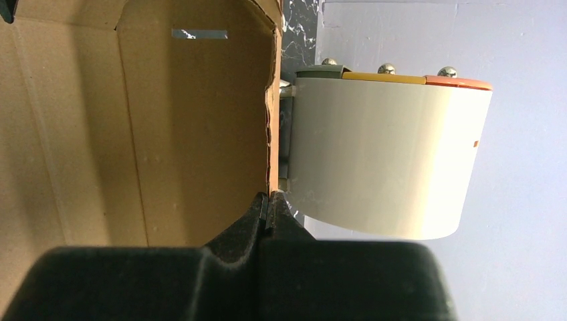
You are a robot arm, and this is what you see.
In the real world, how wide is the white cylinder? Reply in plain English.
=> About 8.1 in across.
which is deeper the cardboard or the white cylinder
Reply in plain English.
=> The white cylinder is the more distant one.
